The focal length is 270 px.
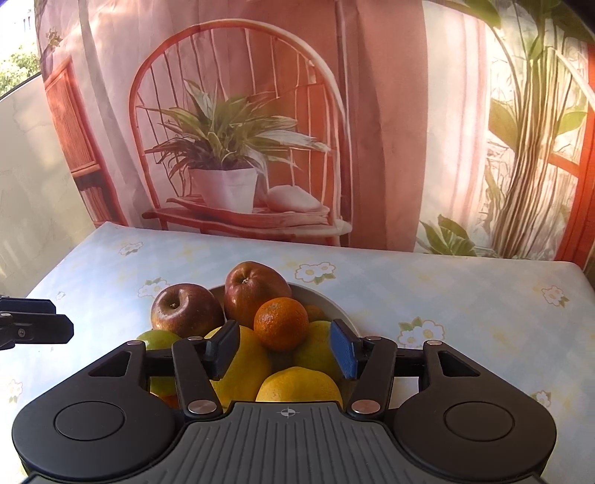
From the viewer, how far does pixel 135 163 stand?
0.503 m

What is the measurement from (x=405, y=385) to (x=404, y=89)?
337 mm

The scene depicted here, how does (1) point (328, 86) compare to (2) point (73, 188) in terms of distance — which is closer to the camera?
(1) point (328, 86)

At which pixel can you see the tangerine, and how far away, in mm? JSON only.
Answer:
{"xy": [281, 324], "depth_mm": 177}

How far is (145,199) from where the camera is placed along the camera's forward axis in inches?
22.17

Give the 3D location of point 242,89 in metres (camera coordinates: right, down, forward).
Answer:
(-0.061, -0.246, 0.343)

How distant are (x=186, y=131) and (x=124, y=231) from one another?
22.8cm

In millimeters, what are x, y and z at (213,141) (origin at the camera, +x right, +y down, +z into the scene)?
(-116, -195, 417)

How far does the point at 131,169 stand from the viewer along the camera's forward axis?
516 mm

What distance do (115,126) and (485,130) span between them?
0.655 meters

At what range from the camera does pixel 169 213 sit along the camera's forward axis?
0.568 metres

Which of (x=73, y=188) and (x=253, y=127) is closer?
(x=253, y=127)

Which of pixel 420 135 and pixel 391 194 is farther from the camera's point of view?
pixel 391 194

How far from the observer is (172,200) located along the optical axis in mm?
543

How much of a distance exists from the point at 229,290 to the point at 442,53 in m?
0.370

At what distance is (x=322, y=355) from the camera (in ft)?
0.585

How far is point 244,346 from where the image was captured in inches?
6.97

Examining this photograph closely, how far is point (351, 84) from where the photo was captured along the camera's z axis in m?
0.301
